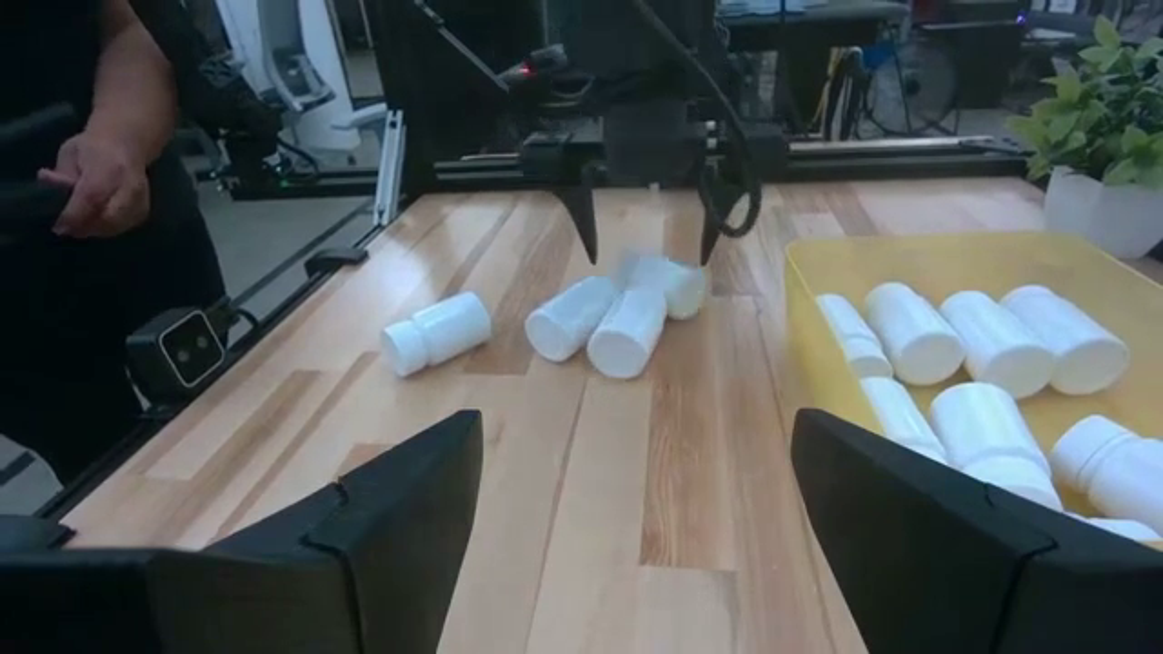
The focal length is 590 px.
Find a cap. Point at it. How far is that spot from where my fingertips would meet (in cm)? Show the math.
Where the fingertips would meet: pixel (640, 430), depth ≈ 10.9 cm
Cap: pixel (406, 347), depth ≈ 39.6 cm
Forward = object depth - fingertip depth = 39.6 - 10.9 = 28.7 cm
Right of the fingertips ≈ -13.0 cm
Down from the fingertips ≈ -0.6 cm
Total distance = sqrt(forward^2 + right^2 + down^2) = sqrt(28.7^2 + (-13.0)^2 + (-0.6)^2) = 31.5 cm
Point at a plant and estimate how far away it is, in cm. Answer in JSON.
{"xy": [1093, 129], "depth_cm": 44.8}
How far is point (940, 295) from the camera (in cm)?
40.0
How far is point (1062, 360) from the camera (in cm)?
33.2
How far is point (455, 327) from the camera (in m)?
0.414
